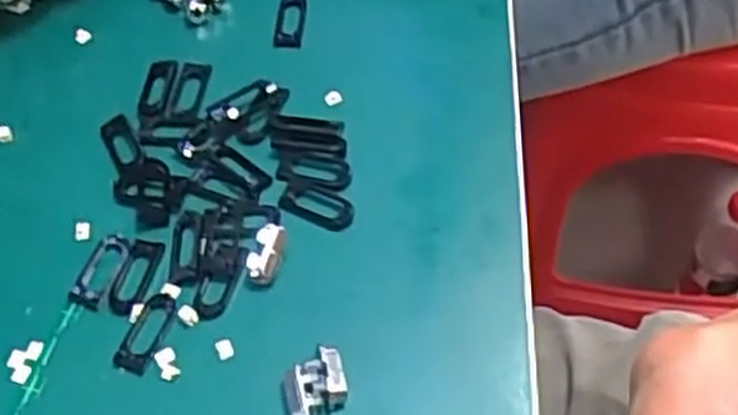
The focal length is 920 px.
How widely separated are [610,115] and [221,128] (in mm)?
464

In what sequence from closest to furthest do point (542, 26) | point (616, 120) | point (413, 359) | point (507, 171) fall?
point (413, 359) < point (507, 171) < point (542, 26) < point (616, 120)

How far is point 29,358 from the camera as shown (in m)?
0.31

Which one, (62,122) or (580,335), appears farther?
(580,335)

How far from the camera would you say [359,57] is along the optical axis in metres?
0.38

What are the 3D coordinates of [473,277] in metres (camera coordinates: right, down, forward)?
(0.036, 0.024, 0.316)

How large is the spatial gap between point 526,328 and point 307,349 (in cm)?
7.3

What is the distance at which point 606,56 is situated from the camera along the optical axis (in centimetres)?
63.5

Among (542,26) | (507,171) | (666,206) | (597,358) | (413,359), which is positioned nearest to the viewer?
(413,359)

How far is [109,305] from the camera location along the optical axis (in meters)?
0.32

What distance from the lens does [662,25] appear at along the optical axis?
2.090ft

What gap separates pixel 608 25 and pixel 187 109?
356 mm

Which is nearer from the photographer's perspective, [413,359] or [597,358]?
[413,359]

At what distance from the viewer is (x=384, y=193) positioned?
338 mm

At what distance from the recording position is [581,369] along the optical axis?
0.48 meters

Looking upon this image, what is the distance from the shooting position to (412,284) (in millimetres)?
317

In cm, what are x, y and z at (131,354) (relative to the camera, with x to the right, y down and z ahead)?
(-7.9, 4.9, 30.7)

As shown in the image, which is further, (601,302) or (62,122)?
(601,302)

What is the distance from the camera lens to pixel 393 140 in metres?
0.35

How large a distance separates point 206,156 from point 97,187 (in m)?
0.04

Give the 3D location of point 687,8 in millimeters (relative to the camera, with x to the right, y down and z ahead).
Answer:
(222, -139, 636)

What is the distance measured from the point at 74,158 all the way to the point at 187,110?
0.05 m

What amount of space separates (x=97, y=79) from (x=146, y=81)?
0.068 ft
